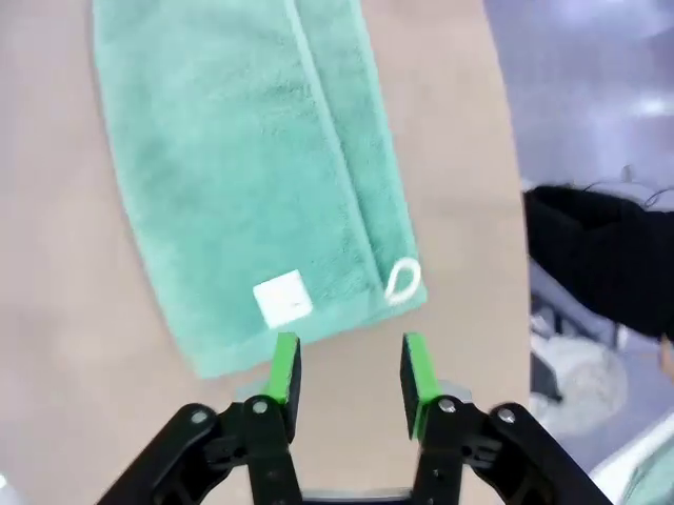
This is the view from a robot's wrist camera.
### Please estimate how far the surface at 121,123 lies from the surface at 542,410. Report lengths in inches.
Approximately 44.6 in.

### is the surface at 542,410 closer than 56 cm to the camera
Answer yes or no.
No

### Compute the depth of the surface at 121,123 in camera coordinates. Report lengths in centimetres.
22.6 cm or so.

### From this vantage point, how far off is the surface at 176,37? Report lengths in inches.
That's 8.6 in.

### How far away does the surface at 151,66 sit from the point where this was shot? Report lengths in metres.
About 0.221 m from the camera.

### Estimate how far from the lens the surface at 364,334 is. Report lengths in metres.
The depth is 0.289 m.

